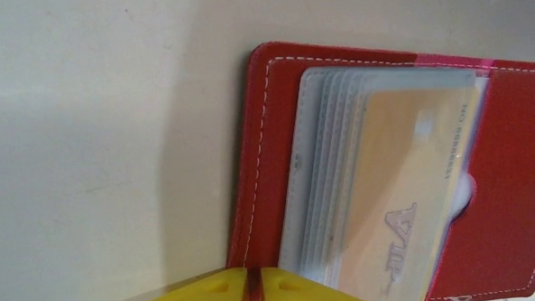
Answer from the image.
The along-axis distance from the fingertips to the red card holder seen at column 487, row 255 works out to 1.7 inches.
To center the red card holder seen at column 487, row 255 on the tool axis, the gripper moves 3.8 inches to the right and 1.1 inches down.
